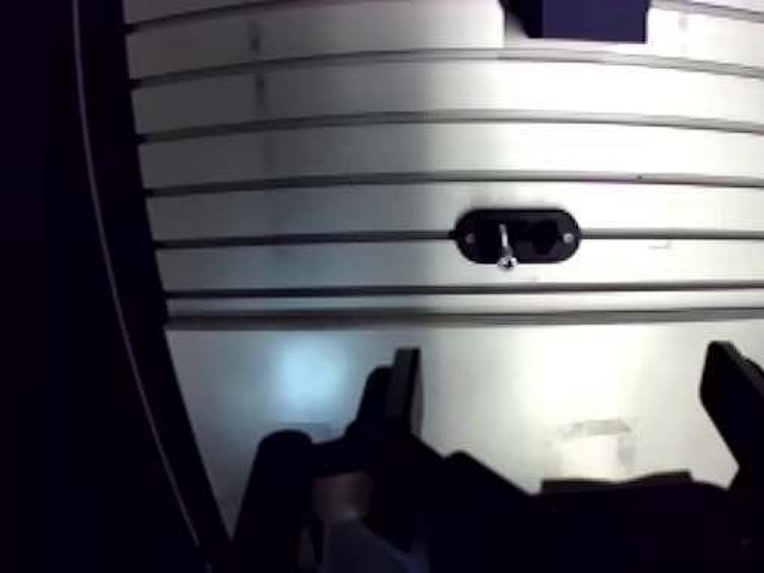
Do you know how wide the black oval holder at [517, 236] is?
0.044 meters
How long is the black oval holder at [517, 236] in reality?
0.109 meters
